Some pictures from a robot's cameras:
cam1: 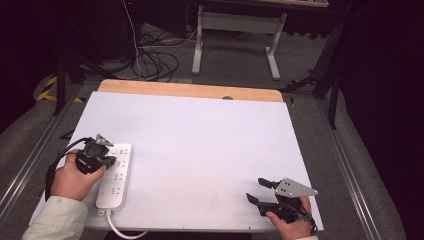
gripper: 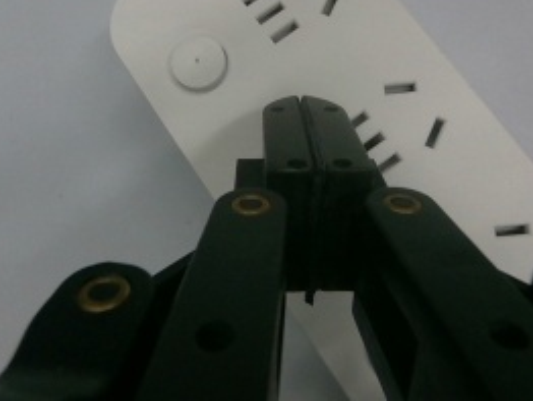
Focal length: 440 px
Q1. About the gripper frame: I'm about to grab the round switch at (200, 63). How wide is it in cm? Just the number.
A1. 1.4

